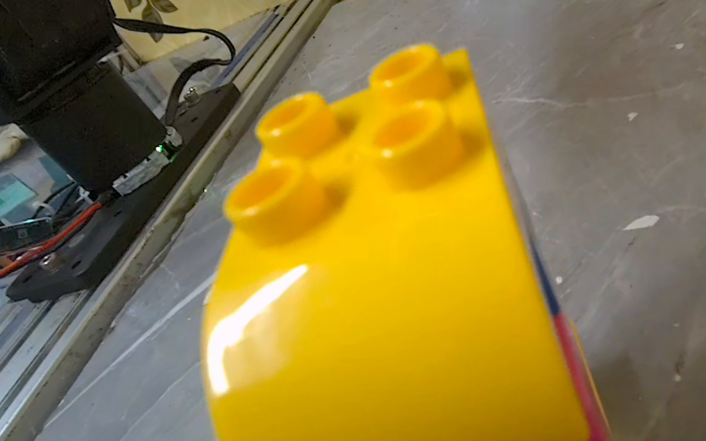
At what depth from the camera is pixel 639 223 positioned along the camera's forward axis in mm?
145

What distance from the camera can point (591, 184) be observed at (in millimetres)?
168

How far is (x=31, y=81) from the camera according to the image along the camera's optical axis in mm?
320

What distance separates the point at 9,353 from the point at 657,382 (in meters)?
0.30

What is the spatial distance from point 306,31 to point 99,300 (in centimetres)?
30.6

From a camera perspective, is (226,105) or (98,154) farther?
(226,105)

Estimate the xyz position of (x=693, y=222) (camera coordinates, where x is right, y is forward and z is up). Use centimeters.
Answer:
(9.9, 13.4, 0.0)

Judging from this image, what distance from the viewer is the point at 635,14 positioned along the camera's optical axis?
22.8 centimetres

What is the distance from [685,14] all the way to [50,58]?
31.9cm

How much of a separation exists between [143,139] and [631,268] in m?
0.30

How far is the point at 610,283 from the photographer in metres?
0.14

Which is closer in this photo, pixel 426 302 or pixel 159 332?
pixel 426 302

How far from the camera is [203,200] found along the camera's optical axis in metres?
0.33

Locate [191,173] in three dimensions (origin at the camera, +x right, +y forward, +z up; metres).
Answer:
(-0.093, 0.354, 0.026)

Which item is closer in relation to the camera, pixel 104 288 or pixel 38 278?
pixel 104 288

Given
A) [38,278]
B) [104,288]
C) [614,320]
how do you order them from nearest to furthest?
1. [614,320]
2. [104,288]
3. [38,278]

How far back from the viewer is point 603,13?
0.806ft

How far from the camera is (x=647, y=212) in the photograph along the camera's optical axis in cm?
14.6

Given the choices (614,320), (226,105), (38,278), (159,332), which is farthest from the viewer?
(226,105)

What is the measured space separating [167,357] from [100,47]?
19.0 cm

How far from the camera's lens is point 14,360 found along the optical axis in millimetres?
291

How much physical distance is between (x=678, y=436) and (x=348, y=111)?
0.10 m

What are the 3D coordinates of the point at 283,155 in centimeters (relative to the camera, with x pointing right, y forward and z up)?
(-0.9, 7.7, 0.8)
